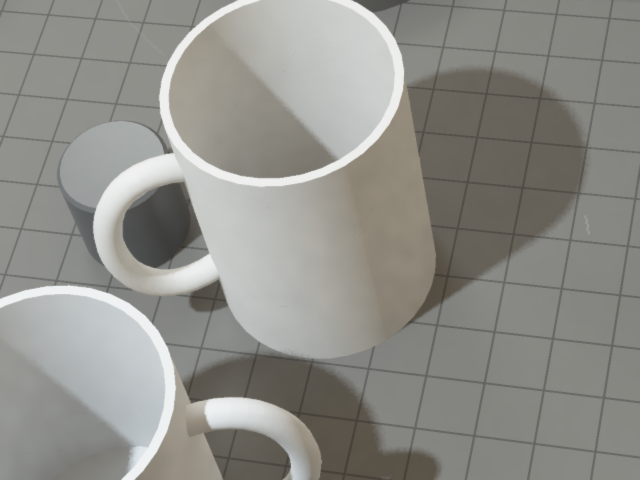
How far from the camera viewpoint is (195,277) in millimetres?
695

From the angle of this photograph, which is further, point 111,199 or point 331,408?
point 331,408

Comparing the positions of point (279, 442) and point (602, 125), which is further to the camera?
point (602, 125)

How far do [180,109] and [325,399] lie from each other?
0.121 m

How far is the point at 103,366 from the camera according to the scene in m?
0.640

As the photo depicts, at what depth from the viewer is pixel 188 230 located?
2.430 feet

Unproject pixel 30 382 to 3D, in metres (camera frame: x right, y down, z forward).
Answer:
(-0.097, 0.048, 0.640)

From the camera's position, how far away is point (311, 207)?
62.1 centimetres

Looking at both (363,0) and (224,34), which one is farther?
(363,0)

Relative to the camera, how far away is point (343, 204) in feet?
2.054

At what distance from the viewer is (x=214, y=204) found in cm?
63.4

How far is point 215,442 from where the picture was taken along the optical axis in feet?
2.265

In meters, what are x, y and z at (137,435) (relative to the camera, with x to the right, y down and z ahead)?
(-0.065, 0.070, 0.682)

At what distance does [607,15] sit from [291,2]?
17.1 centimetres

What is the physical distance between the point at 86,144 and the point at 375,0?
143 mm

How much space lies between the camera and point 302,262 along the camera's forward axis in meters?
0.648

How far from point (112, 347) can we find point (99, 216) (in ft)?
0.162

